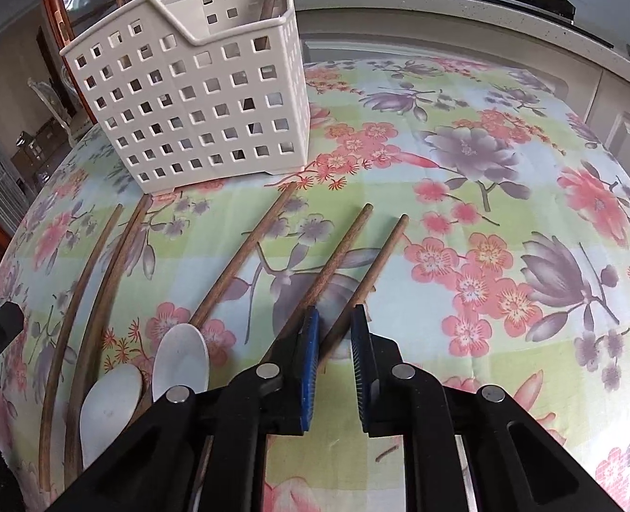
**what is distance of the spot at pixel (310,431) to the camera
Reply in plain English.**
About 4.2 in.

**Which one is more distant from the lens: the spot at pixel (279,291) or the spot at pixel (469,30)? Reply in plain English.**
The farther one is the spot at pixel (469,30).

**Give me the range from the camera to the spot at pixel (171,36). Reply in plain English.**
4.4 in.

**how much farther is the spot at pixel (341,168) compared to the spot at pixel (190,399)
Reply in plain English.**
5.1 in, approximately.

**Range to the spot at pixel (552,350)? Reply in plain English.**
Close to 4.1 in.

**Please give distance of the spot at pixel (469,30) from the spot at pixel (310,431). Reply in plain English.**
Looks like 24.1 in.

**Distance from the spot at pixel (552,350) to the spot at pixel (190,399)? Reply in plain English.**
Just about 6.1 in.

